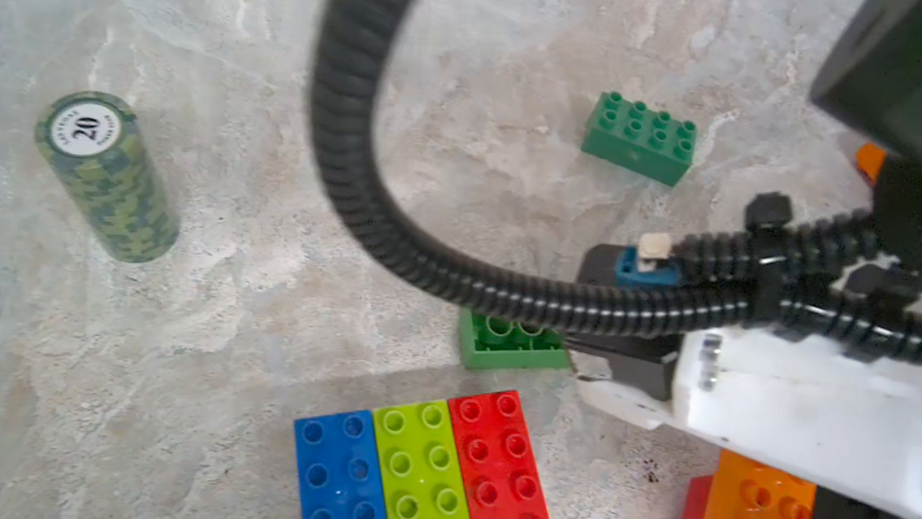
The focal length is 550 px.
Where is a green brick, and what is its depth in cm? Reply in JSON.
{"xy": [420, 469], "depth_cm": 21.1}
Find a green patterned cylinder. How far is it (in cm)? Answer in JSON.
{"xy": [90, 134], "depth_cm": 22.2}
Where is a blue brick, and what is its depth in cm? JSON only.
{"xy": [339, 494], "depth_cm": 20.2}
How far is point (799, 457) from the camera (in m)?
0.135
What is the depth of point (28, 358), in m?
0.248
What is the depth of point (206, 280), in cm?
27.4
